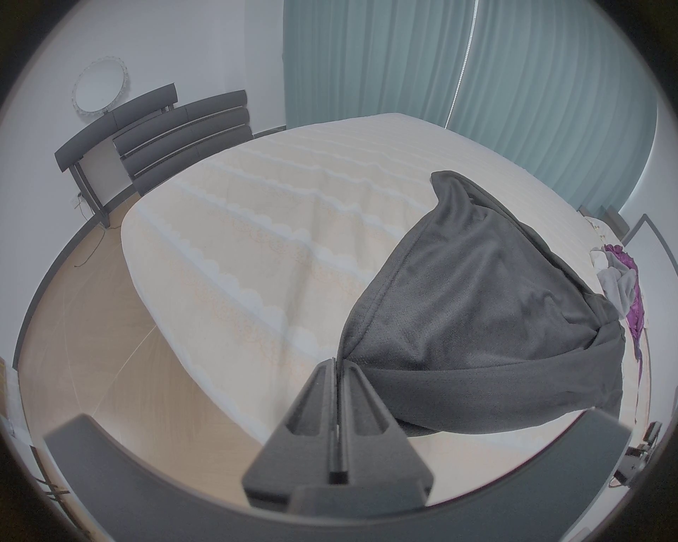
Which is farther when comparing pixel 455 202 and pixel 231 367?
pixel 455 202

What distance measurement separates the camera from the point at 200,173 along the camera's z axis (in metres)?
0.26

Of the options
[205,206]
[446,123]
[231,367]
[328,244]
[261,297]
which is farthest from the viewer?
[446,123]

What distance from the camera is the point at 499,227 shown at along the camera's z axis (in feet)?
0.67

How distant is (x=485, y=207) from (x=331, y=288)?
0.937 ft

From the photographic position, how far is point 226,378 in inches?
4.20

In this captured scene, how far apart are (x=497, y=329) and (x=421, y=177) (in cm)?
28.8

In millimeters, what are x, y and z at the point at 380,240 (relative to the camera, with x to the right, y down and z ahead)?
(44, -32, 190)

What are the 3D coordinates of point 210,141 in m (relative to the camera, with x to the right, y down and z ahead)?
(-1.111, -1.123, 1.176)

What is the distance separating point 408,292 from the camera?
150 mm

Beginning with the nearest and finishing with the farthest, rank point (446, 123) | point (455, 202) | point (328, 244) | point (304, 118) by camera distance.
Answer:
point (328, 244) → point (455, 202) → point (446, 123) → point (304, 118)

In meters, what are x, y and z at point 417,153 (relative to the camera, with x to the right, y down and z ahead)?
(0.201, -0.299, 0.393)

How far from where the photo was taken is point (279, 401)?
0.10 m

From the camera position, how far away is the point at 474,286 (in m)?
0.14

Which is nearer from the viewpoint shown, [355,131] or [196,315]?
[196,315]

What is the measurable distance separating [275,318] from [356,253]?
0.10 meters

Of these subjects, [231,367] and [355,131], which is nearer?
[231,367]

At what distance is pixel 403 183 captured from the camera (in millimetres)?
275

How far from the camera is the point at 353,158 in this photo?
32.0cm

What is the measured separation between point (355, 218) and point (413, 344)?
0.15 metres

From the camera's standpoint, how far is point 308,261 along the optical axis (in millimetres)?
166

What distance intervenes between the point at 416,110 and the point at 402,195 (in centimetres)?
149.6

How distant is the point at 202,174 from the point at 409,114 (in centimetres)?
160.0
